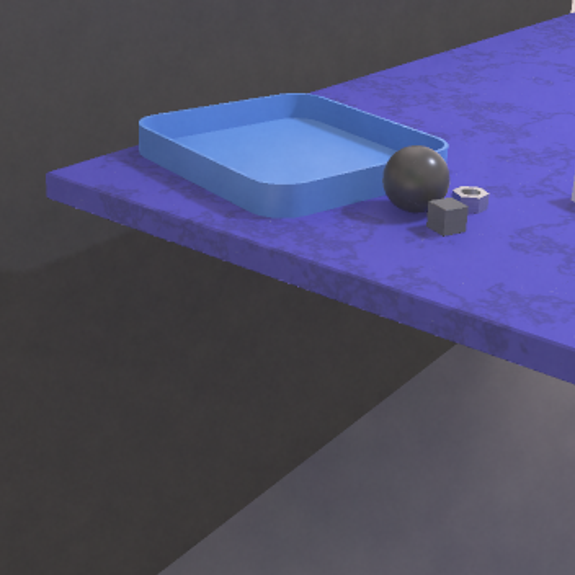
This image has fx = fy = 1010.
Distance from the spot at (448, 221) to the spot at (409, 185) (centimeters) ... 5 centimeters
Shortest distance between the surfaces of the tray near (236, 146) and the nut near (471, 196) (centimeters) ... 6 centimeters
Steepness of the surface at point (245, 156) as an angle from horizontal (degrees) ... 0°
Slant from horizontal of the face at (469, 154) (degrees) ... 0°
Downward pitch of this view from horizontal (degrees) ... 26°
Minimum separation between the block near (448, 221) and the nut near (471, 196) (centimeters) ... 3 centimeters
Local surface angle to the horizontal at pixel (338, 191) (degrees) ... 90°
